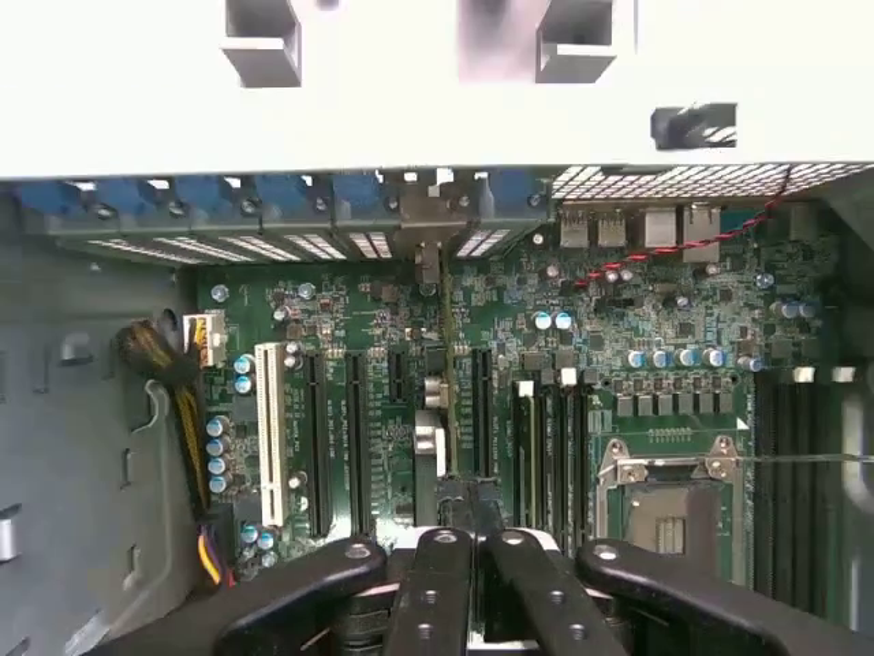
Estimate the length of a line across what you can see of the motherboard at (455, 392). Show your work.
Real size ~ 27.6 cm
Edge pixels: (205, 390), (754, 396)
Apparent size = sqrt((754 - 205)**2 + (396 - 390)**2) = 549 px
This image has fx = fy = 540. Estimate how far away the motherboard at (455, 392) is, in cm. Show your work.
Depth = focal length * real size / apparent size = 540 * 27.6 / 549 = 27.1 cm
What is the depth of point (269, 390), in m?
0.250
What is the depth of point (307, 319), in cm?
26.2
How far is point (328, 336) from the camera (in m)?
0.263
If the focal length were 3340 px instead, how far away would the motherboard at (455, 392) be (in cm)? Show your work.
Depth = focal length * real size / apparent size = 3340 * 27.6 / 549 = 167.9 cm
